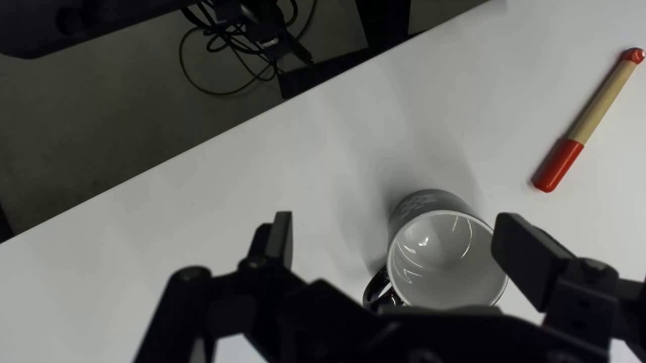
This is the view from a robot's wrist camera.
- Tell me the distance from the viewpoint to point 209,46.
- about 125.4 centimeters
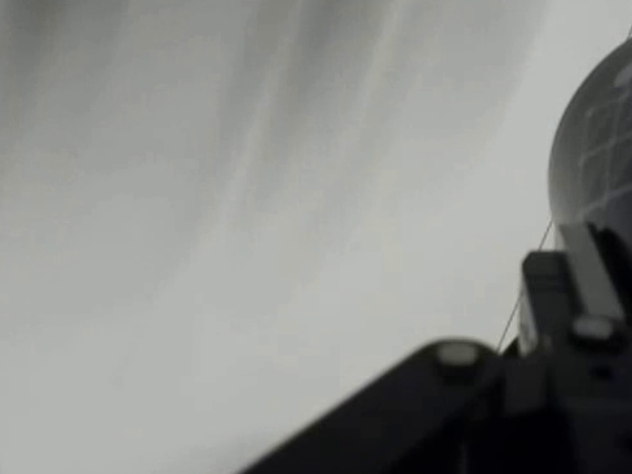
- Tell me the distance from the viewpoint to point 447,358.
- about 11.9 centimeters
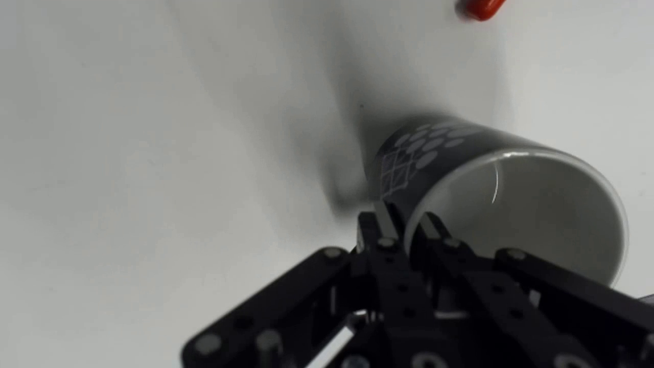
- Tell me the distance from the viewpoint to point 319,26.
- about 21.9 centimeters
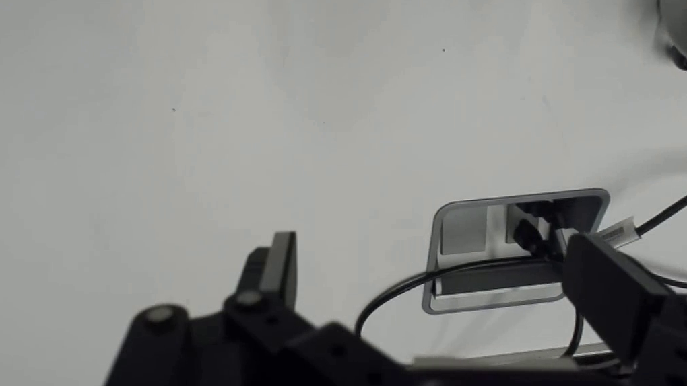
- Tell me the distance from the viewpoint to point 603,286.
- about 14.1 centimeters
